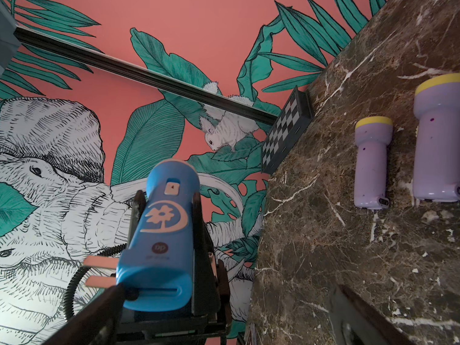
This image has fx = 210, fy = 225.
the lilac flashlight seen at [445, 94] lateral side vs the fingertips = right
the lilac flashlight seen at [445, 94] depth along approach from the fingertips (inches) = 6.4
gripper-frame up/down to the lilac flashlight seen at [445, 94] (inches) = 2.5 up
